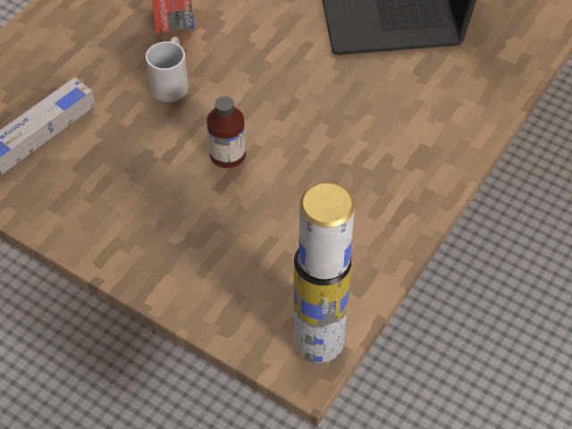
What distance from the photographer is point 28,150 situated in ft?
5.745

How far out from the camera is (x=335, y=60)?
188.6 cm

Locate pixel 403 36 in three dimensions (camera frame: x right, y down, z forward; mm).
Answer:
(210, -318, 1905)

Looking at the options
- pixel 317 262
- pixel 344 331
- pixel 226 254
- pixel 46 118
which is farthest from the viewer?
pixel 46 118

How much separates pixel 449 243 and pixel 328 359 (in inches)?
36.47

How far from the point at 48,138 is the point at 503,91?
778 millimetres

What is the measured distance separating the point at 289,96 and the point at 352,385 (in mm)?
665

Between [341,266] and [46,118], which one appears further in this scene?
[46,118]

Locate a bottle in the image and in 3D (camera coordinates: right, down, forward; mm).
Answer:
(226, 134), at (-93, -125, 1675)

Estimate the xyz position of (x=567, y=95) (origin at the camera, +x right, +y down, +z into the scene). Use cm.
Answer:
(70.0, -29.6, 265.2)

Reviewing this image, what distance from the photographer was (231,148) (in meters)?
1.704

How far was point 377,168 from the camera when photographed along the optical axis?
1743 mm

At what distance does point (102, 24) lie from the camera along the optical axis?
1939 mm

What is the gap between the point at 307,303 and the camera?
1.401m

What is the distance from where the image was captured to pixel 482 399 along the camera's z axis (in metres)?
2.164

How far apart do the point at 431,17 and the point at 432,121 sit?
240 millimetres

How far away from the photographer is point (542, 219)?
2428 mm

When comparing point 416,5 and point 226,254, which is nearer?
point 226,254
